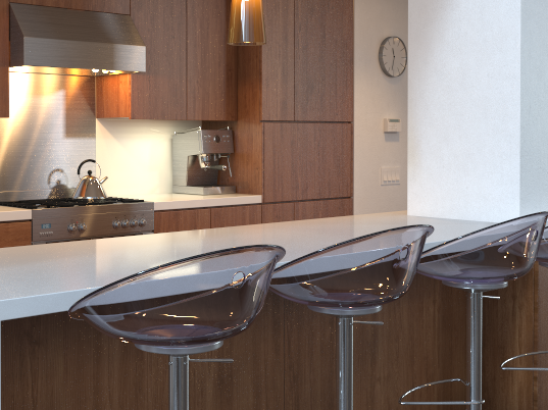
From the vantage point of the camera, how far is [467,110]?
4205 millimetres

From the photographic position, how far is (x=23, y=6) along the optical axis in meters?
4.81

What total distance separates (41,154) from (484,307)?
108 inches

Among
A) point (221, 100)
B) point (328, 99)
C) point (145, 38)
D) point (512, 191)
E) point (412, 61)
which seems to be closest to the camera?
point (512, 191)

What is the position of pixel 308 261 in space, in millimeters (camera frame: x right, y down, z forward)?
(90, 147, 2396)

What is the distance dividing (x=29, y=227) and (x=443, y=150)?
7.03ft

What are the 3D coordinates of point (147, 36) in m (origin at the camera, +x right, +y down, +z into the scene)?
(-0.77, -1.03, 5.43)

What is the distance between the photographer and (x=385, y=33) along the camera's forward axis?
6.69 meters

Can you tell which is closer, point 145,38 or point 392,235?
point 392,235

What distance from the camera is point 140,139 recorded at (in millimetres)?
5896

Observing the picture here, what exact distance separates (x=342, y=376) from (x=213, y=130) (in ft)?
11.5

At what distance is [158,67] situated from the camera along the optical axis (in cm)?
551

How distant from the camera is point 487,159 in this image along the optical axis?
416 centimetres

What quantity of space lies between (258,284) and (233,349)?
1080 mm

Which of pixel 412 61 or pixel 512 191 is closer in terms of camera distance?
pixel 512 191

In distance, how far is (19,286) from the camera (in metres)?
2.35

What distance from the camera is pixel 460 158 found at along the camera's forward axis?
425 cm

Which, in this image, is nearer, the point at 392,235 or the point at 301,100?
the point at 392,235

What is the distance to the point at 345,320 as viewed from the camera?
2.60 m

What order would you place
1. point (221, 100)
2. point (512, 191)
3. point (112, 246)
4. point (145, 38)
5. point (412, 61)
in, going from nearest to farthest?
point (112, 246)
point (512, 191)
point (412, 61)
point (145, 38)
point (221, 100)

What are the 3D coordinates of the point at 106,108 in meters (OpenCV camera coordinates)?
(-1.04, -0.60, 5.55)

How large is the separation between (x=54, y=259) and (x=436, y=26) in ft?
7.54

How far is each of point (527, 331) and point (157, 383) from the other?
1.84 meters
